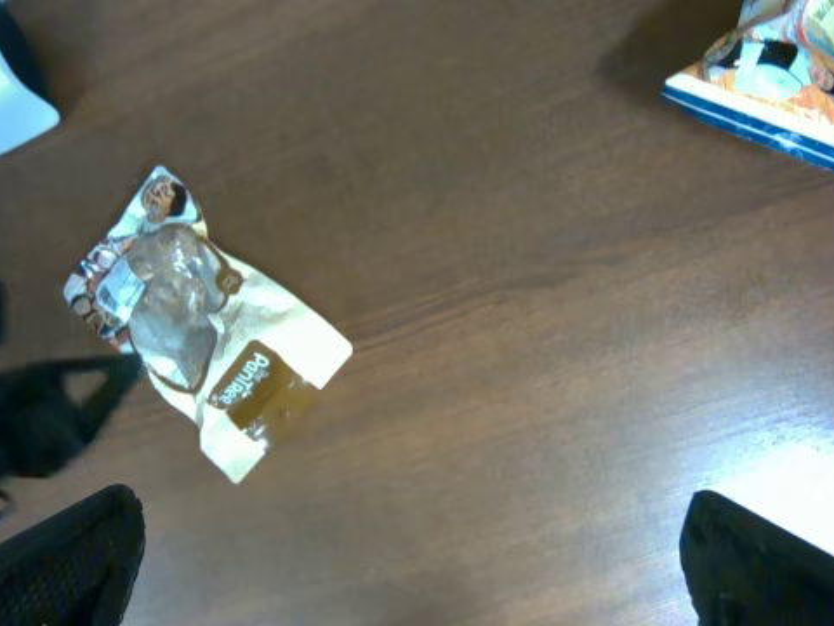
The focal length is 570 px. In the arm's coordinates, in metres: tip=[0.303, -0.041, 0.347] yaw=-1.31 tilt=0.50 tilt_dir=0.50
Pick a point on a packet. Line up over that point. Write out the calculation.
Packet: at (244, 353)
Where the gripper would land: (470, 382)
Error right in the picture: about -0.176 m
Error up in the picture: about 0.022 m
Picture right, in the arm's axes = (cos(yaw), sin(yaw)) = (cos(-1.31), sin(-1.31)) = (0.258, -0.966)
Picture up, in the arm's axes = (-sin(yaw), cos(yaw)) = (0.966, 0.258)
Move = error right * picture right + error up * picture up = -0.176 * (0.258, -0.966) + 0.022 * (0.966, 0.258) = (-0.024, 0.176) m
New position = tip + move = (0.303, -0.041) + (-0.024, 0.176) = (0.279, 0.135) m
Distance to move = sqrt((-0.024)^2 + 0.176^2) = 0.178 m
Lined up before moving (within 0.02 m)? 0.178 >= 0.02, so no
